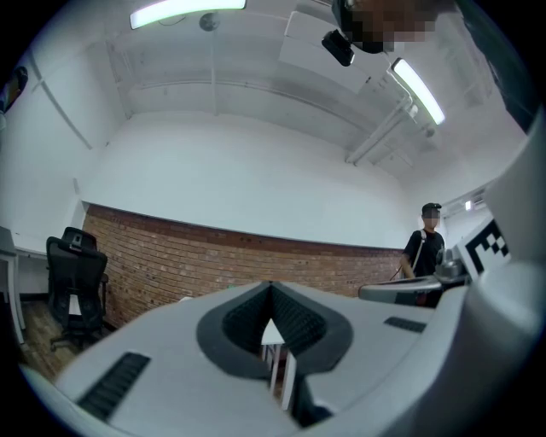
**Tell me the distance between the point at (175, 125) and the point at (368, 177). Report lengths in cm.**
My estimate is 319.1 centimetres.

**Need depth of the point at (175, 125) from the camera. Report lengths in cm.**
It's 131.6 centimetres away.

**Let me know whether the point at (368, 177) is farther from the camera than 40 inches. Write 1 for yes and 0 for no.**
1

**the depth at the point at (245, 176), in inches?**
Roughly 51.8 inches.

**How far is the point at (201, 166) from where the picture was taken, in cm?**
About 123.3 centimetres from the camera.

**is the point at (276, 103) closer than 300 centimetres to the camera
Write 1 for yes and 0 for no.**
1

